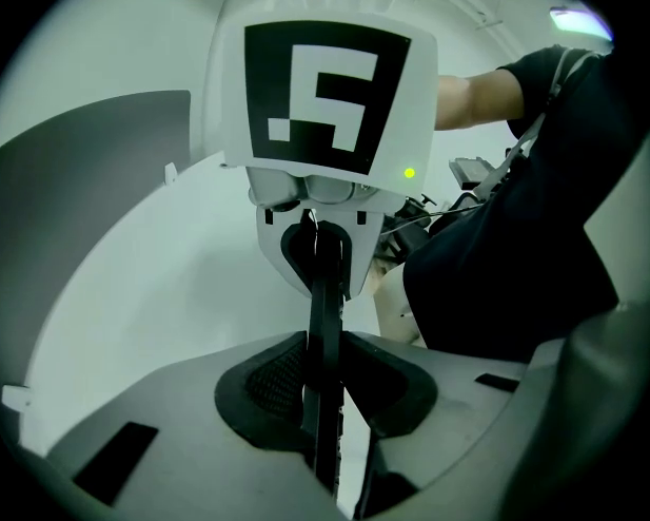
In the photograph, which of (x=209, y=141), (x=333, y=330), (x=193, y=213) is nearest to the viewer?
(x=333, y=330)

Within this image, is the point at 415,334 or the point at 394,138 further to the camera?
the point at 415,334

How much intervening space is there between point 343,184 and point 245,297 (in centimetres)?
22.4

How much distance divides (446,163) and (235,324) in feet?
8.610

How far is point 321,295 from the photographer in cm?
10.1

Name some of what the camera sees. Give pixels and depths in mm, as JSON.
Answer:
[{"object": "keyboard", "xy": [323, 305], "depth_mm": 97}]

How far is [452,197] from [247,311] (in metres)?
2.865

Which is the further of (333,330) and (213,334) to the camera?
(213,334)

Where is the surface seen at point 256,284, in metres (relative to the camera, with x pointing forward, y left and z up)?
(0.258, 0.117, -0.041)

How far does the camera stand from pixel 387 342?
0.066 metres

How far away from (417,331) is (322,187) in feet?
1.318

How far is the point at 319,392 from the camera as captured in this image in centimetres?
6.4

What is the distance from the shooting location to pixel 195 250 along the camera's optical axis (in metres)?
0.246

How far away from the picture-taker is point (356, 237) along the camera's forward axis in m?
0.131

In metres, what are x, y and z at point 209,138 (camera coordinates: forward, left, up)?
(0.663, 0.685, 0.720)

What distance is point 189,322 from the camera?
0.575 ft

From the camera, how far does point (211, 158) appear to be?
492mm

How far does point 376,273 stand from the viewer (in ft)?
5.238
